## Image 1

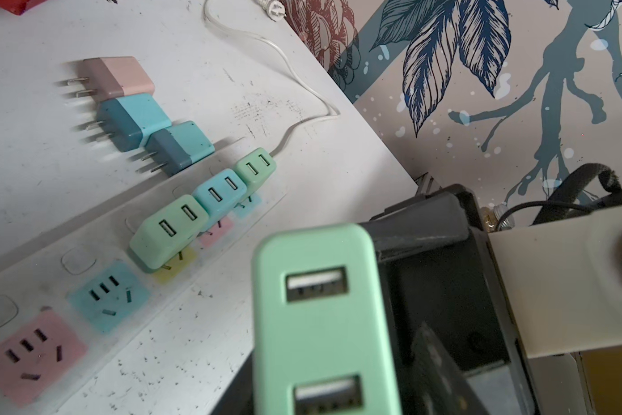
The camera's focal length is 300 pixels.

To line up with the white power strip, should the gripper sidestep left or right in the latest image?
left
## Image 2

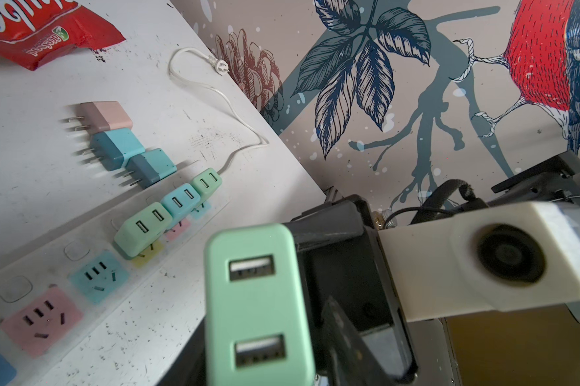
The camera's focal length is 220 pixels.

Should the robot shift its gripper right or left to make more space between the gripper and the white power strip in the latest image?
right
